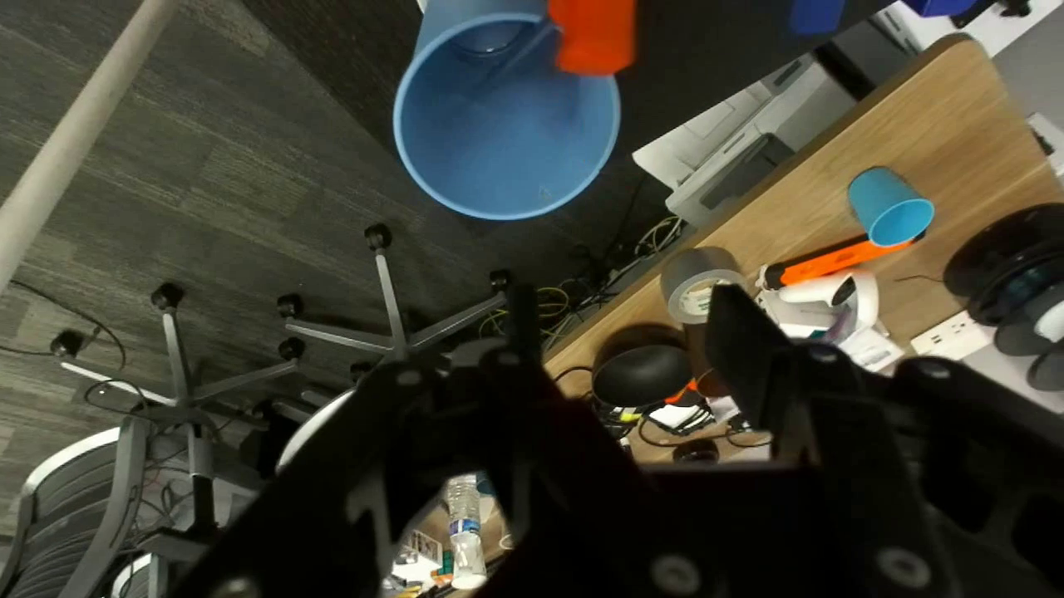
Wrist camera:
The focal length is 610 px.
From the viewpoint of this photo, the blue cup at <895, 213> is 0.77 metres away.
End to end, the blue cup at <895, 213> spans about 0.10 metres.
